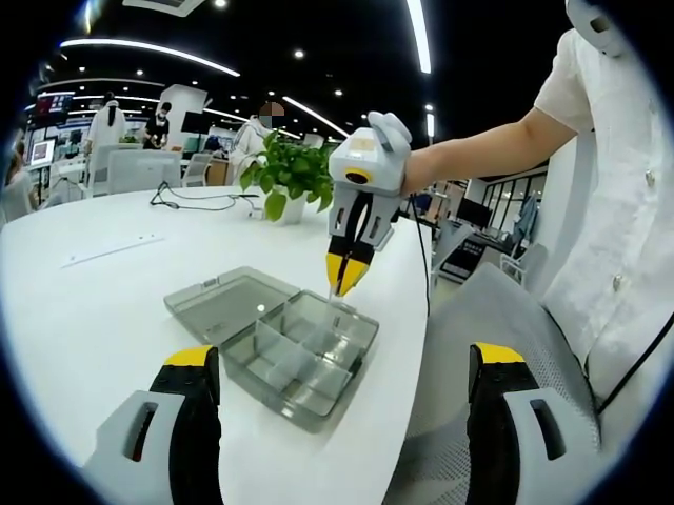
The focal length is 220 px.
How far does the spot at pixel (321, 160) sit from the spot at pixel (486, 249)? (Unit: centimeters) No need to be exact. 270 cm.
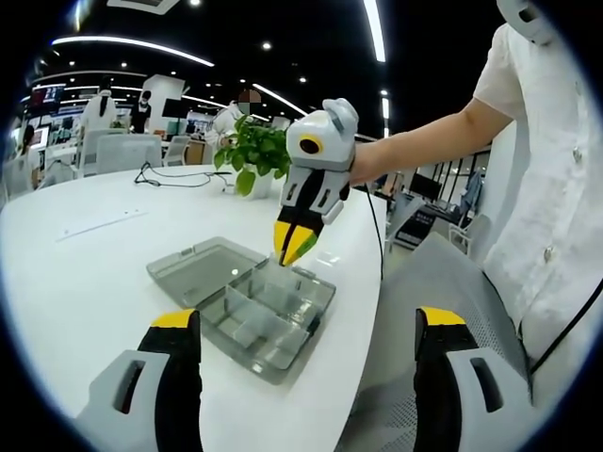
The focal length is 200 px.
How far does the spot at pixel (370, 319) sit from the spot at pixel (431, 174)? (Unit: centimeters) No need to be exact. 606 cm.
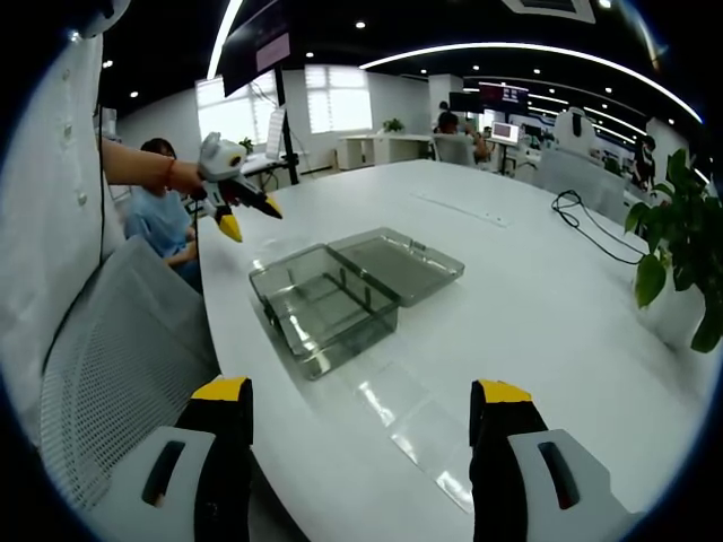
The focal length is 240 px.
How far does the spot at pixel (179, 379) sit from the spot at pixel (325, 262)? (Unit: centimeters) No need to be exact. 25 cm.
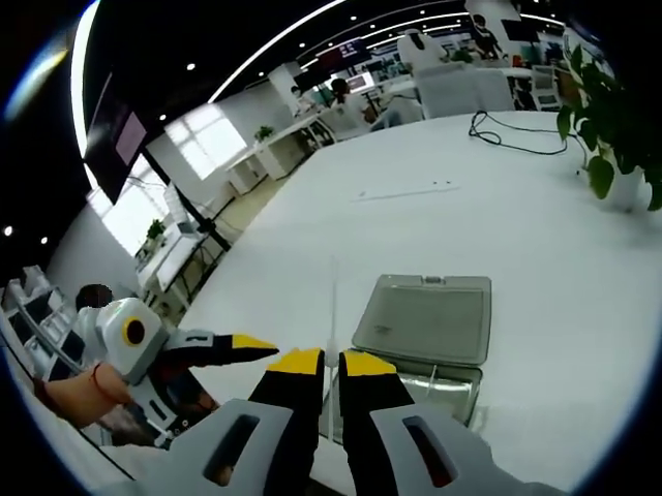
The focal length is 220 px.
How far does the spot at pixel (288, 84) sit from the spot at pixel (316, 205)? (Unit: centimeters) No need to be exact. 563 cm.
